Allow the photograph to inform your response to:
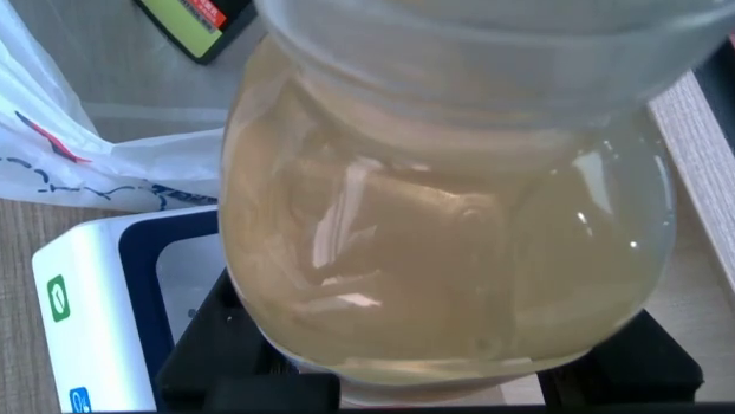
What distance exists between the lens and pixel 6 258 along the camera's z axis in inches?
6.41

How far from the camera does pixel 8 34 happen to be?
0.12 meters

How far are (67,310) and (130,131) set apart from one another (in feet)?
0.37

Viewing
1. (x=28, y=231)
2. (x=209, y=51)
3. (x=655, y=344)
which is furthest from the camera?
(x=209, y=51)

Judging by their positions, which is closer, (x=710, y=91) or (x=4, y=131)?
(x=4, y=131)

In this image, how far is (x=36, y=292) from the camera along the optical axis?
166mm

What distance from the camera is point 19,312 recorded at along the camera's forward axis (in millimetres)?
161

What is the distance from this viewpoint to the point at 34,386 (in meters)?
0.16

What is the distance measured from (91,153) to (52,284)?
0.06 metres

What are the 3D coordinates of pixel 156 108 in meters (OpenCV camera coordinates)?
(-0.134, -0.063, 0.239)

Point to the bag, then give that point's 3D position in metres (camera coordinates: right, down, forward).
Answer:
[58,103], at (-0.113, -0.038, 0.137)

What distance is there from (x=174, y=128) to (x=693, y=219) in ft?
1.10

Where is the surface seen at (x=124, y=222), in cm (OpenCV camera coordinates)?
(-9.9, 0.6, 15.4)

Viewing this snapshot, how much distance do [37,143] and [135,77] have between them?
10.3 centimetres

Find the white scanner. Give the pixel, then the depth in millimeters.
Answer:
(92,316), 145 millimeters

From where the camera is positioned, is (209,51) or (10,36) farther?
(209,51)

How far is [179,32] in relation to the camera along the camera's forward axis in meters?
0.26

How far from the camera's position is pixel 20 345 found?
15.8 cm

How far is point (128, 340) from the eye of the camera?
145mm

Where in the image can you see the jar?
(448, 233)
